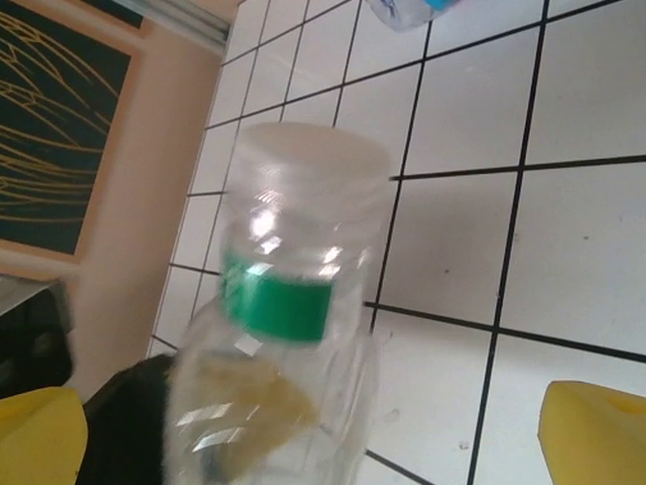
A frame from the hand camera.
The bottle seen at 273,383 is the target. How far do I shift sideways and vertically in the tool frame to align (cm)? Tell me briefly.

It's 0.9 cm left and 2.5 cm down.

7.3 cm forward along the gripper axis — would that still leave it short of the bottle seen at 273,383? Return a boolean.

false

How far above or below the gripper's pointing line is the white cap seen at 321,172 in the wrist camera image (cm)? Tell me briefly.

I'd say 3.1 cm up.

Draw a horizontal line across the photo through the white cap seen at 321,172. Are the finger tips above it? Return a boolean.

False.

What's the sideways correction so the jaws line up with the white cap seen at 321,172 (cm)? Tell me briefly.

Probably 0.3 cm right.

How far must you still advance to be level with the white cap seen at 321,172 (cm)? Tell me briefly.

The white cap seen at 321,172 is 4.4 cm ahead.

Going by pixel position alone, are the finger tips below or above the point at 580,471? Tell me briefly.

The finger tips appear above the point at 580,471 in the photo.

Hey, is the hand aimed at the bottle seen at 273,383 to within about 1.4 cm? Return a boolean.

false

